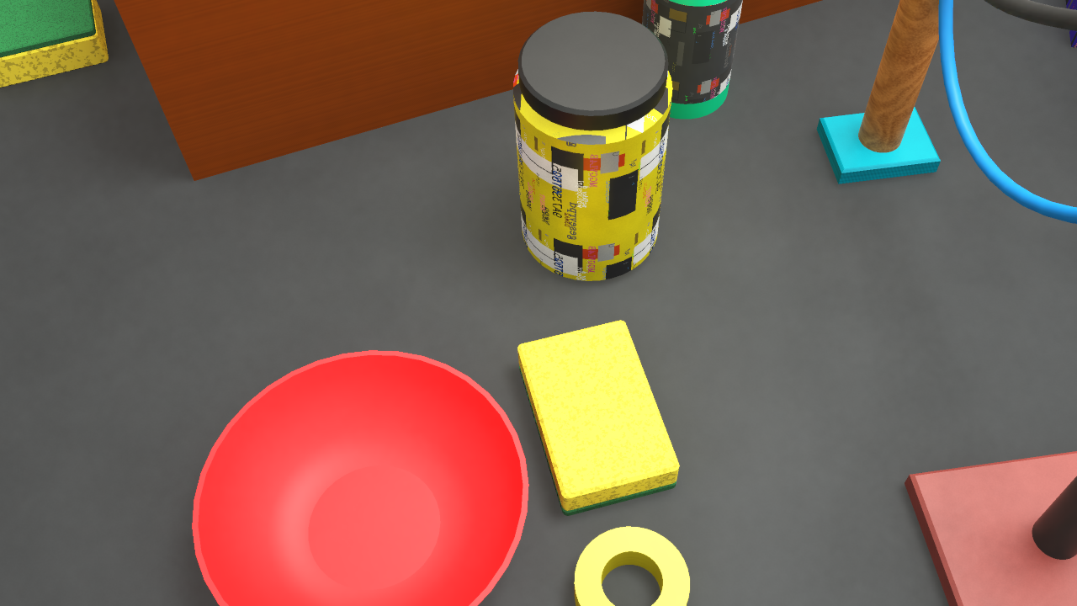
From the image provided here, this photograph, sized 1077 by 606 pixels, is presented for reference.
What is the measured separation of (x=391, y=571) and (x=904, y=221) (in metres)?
0.40

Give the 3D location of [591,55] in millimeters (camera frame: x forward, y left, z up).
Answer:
(581, -29, 136)

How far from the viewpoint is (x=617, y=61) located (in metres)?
0.58

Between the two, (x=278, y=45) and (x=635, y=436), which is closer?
(x=635, y=436)

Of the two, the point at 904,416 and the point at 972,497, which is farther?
the point at 904,416

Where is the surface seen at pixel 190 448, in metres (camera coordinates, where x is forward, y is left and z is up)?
(0.619, 0.204, -0.085)

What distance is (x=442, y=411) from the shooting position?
0.60 meters

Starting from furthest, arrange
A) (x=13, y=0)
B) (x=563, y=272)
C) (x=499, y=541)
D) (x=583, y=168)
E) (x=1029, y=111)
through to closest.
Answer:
(x=13, y=0)
(x=1029, y=111)
(x=563, y=272)
(x=583, y=168)
(x=499, y=541)

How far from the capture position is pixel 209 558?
535 millimetres

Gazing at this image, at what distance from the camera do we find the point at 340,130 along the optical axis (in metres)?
0.75

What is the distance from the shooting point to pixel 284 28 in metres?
0.67

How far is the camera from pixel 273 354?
0.66m

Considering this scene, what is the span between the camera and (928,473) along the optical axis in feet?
1.91

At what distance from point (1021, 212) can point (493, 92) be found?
0.37 m

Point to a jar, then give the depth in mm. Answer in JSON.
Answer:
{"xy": [591, 143], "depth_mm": 570}

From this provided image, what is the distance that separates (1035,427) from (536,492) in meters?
0.29

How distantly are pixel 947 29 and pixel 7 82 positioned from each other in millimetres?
661

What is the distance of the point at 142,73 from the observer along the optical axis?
2.633 feet
